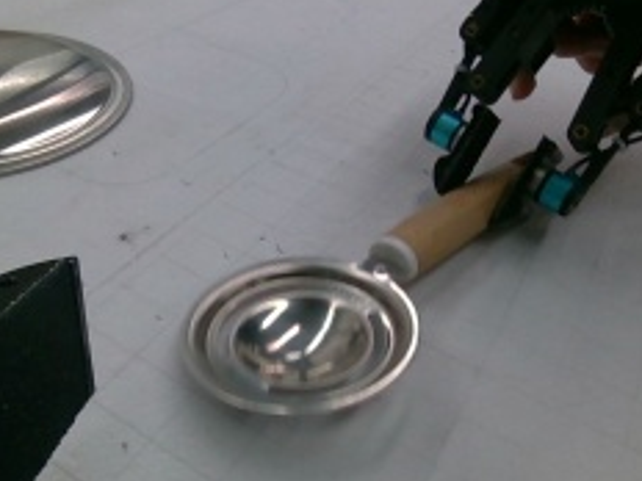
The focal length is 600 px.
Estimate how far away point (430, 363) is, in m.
0.20
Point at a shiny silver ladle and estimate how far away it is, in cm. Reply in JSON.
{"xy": [300, 330], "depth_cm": 20.1}
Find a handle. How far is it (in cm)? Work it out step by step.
Position in the image: (427, 239)
Edges: (440, 196), (469, 240)
Span in the image = sqrt((469 - 440)^2 + (240 - 196)^2) = 53 px
Real span ≈ 2.0 cm
Depth = focal length * real span / span in the image = 600 * 2.0 / 53 = 22.6 cm
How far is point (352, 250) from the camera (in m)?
0.24
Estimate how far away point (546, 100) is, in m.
0.36
